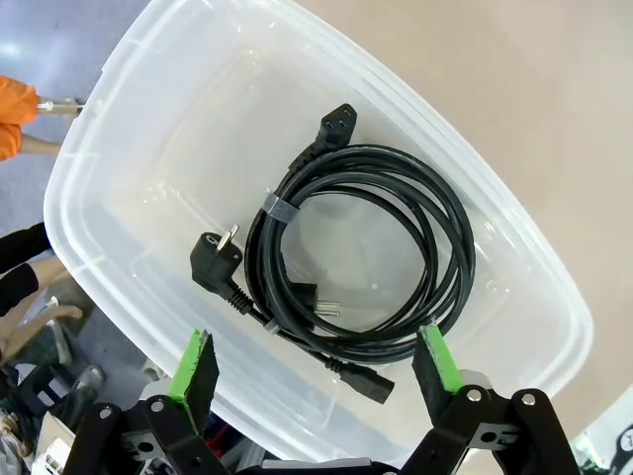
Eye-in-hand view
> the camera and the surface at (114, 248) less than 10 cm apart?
No.
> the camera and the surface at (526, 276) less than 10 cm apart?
No.
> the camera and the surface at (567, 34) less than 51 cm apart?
Yes.
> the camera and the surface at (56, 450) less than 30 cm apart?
No.
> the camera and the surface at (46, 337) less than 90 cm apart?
No.
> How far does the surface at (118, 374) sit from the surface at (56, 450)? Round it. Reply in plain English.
The 3D distance between the surface at (56, 450) and the surface at (118, 374) comes to 91 cm.
